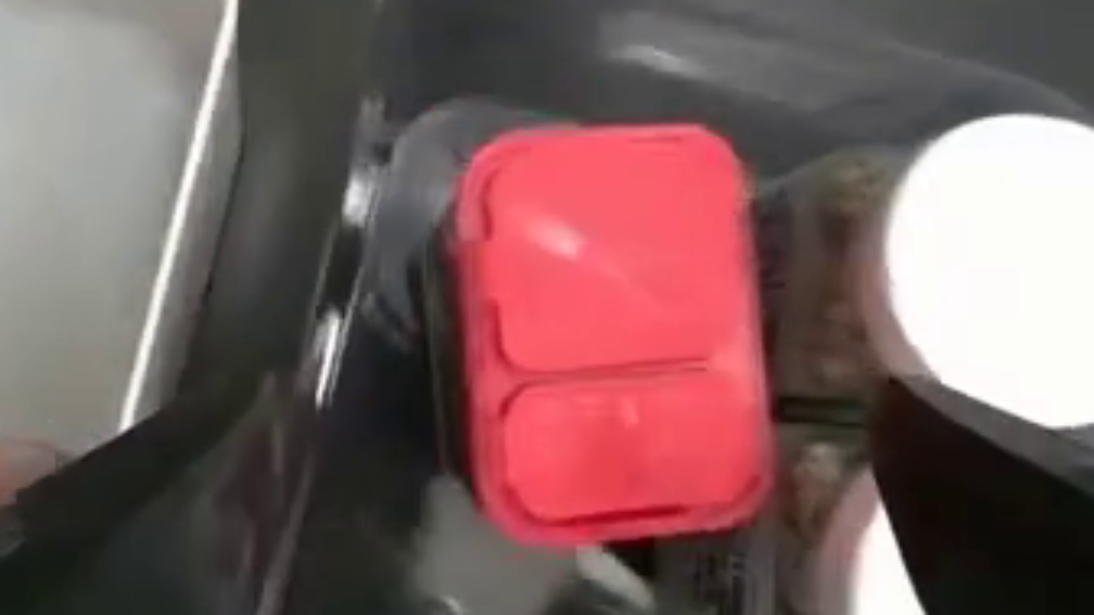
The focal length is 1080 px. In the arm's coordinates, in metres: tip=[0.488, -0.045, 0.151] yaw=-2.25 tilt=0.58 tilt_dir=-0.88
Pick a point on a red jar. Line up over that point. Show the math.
Red jar: pixel (607, 323)
Going straight down, the gripper lands at: (507, 434)
Offset right in the picture ≈ 0.016 m
Offset up in the picture ≈ 0.017 m
Picture right, in the arm's axes = (cos(yaw), sin(yaw)) = (cos(-2.25), sin(-2.25)) = (-0.628, -0.778)
Picture up, in the arm's axes = (-sin(yaw), cos(yaw)) = (0.778, -0.628)
Move = offset right × picture right + offset up × picture up = 0.016 × (-0.628, -0.778) + 0.017 × (0.778, -0.628) = (0.003, -0.023) m
New position = tip + move = (0.488, -0.045) + (0.003, -0.023) = (0.491, -0.068) m
Distance to move = √(0.003² + (-0.023)²) = 0.023 m
Lined up to begin with (within 0.02 m)? 0.023 ≥ 0.02, so no
